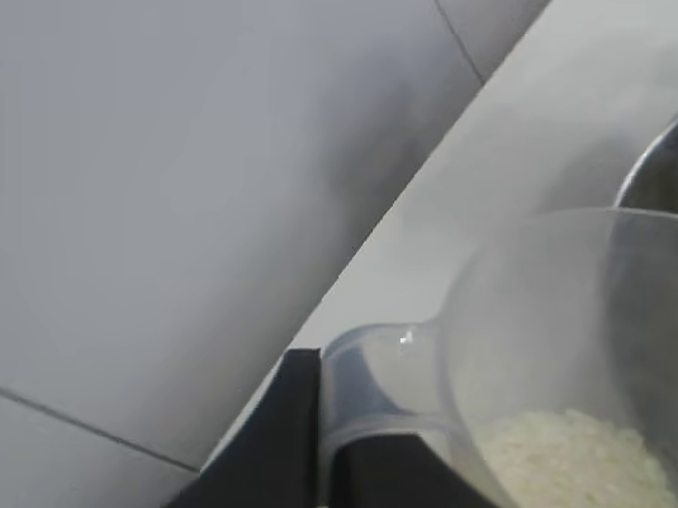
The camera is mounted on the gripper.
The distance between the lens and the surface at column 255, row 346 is 51 centimeters.
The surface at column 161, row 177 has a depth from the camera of 42 centimeters.
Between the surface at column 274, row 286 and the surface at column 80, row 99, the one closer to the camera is the surface at column 80, row 99.
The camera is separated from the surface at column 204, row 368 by 48 centimeters.
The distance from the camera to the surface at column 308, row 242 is 51 centimeters.
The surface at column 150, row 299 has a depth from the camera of 44 centimeters.
